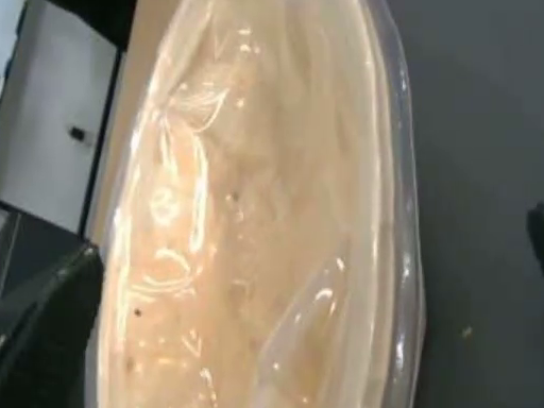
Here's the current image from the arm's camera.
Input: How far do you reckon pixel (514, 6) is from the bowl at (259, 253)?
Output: The distance is about 114 millimeters.
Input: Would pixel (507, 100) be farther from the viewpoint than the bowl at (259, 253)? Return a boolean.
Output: false
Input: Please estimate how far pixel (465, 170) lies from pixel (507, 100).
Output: Best guess: 22 millimeters.
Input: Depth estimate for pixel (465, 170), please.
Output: That's 183 millimeters.
